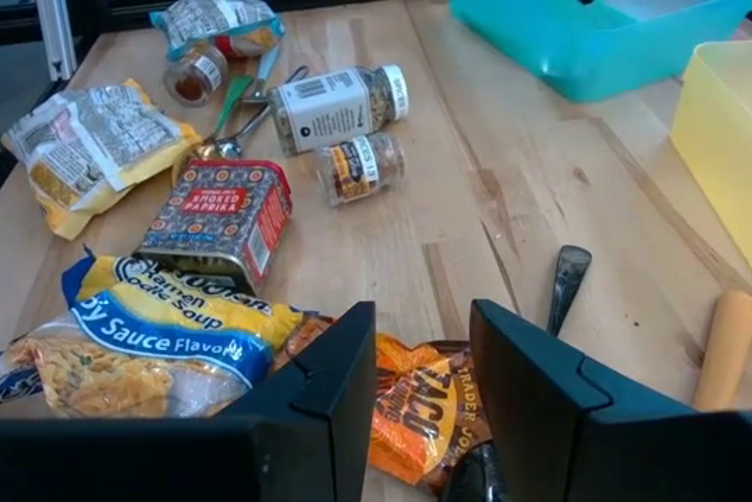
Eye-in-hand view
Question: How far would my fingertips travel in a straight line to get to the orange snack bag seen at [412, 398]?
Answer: Approx. 118 mm

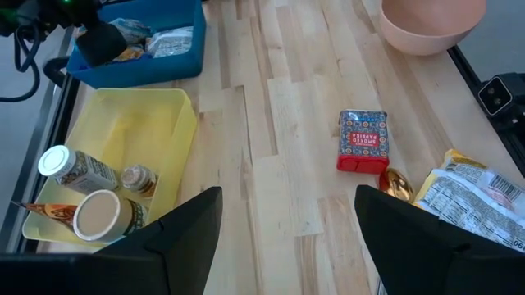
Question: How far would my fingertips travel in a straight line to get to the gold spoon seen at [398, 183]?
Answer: Approx. 308 mm

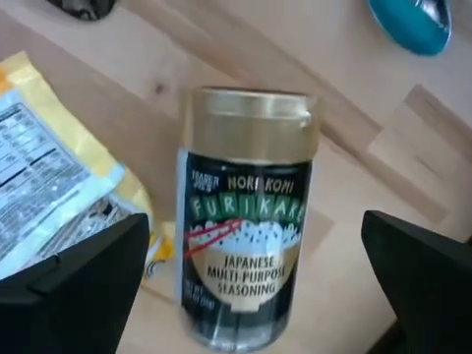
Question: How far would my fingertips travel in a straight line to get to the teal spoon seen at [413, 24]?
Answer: Approx. 112 mm

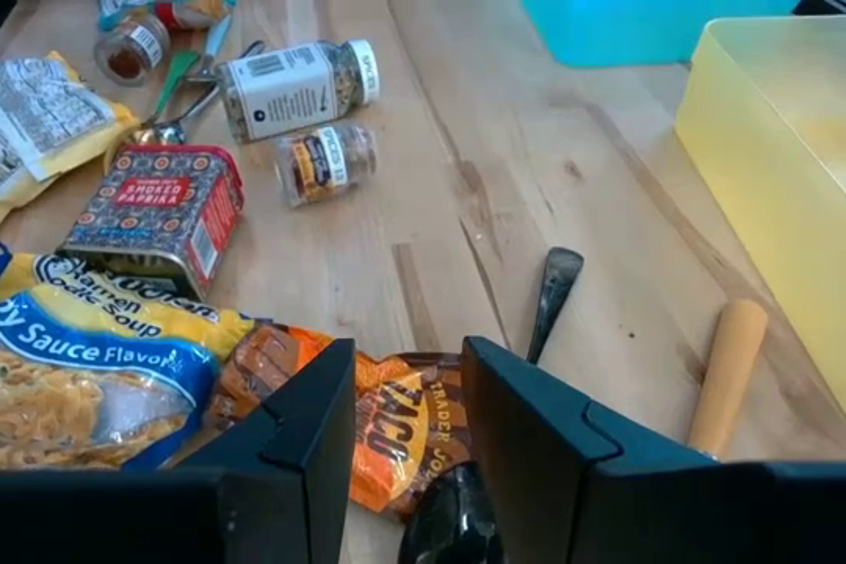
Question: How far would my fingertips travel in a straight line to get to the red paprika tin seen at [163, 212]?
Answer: Approx. 189 mm

